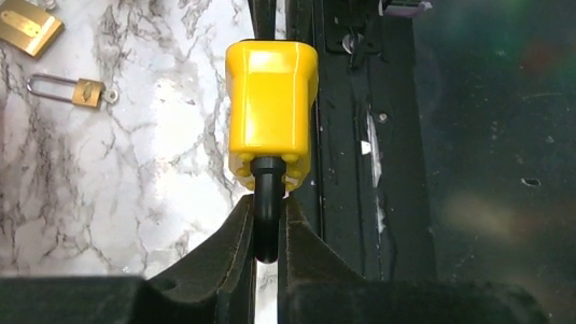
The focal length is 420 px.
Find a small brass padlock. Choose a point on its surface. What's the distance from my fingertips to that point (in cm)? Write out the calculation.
Where the fingertips would meet: pixel (270, 204), depth: about 14.9 cm
Small brass padlock: pixel (89, 92), depth: about 44.9 cm
Ahead = object depth - fingertip depth = 44.9 - 14.9 = 30.0 cm
Right of the fingertips: about -20.6 cm
Down from the fingertips: about -8.3 cm
Straight-line distance = sqrt(ahead^2 + right^2 + down^2) = sqrt(30.0^2 + (-20.6)^2 + (-8.3)^2) = 37.3 cm
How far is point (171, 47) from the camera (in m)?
0.49
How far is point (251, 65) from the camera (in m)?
0.12
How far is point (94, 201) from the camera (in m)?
0.43
